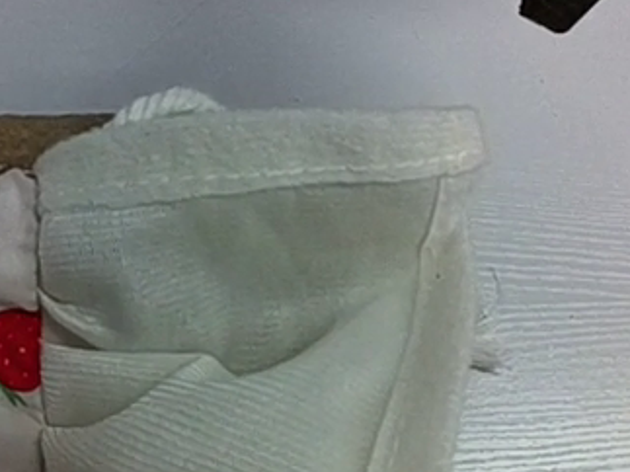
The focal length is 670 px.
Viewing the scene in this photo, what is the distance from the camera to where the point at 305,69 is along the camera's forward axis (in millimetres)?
303

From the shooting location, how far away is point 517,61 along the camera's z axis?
31.3 centimetres

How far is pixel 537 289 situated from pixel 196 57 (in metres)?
0.185

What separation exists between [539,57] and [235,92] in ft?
0.499

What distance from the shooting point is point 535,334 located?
0.257 meters

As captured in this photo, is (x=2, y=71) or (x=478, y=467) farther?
(x=2, y=71)

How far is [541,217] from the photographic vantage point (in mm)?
278

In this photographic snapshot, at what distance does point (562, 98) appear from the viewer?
1.000 feet

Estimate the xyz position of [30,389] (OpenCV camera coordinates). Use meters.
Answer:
(-0.049, 0.027, 0.106)

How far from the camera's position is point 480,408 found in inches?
9.62

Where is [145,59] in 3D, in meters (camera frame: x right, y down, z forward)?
(-0.079, -0.085, 0.302)

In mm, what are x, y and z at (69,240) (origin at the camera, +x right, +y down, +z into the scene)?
(-39, 1, 101)

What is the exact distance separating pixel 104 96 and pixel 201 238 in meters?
0.216

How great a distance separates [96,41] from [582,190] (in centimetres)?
24.0

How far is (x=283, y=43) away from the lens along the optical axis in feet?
1.013

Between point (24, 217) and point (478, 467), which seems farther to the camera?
point (478, 467)

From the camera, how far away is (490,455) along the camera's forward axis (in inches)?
9.34

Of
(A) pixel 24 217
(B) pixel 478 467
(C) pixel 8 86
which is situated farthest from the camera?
(C) pixel 8 86

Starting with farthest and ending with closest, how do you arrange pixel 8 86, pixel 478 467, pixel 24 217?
pixel 8 86 > pixel 478 467 > pixel 24 217

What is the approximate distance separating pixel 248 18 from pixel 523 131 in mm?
142

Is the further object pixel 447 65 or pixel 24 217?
pixel 447 65

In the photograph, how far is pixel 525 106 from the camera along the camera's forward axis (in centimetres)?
30.1
